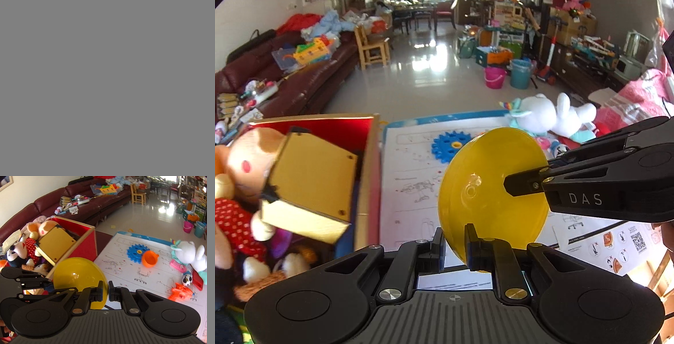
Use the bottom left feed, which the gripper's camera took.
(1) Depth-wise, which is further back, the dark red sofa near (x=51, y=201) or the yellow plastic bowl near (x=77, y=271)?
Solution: the dark red sofa
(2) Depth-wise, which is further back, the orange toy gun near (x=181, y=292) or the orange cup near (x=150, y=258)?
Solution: the orange cup
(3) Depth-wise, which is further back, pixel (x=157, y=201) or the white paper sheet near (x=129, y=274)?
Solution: pixel (x=157, y=201)
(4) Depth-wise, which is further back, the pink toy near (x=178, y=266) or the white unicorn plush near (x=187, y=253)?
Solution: the pink toy
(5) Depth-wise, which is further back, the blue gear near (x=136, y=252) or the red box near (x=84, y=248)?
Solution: the blue gear
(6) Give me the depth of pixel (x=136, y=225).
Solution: around 151.6 cm
